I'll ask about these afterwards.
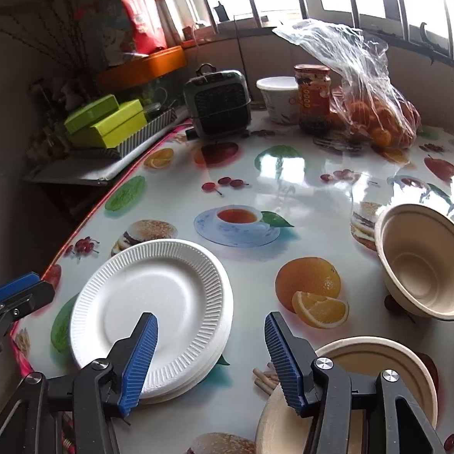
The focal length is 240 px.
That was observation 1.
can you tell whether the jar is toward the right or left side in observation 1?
Right

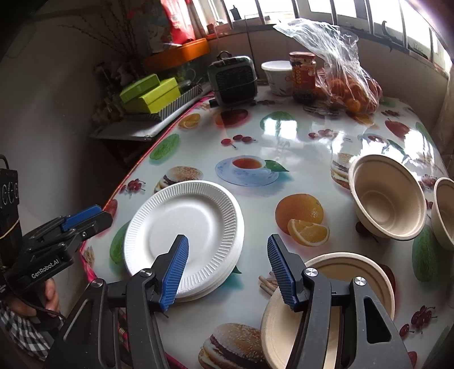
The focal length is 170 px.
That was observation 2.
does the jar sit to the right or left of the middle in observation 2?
Right

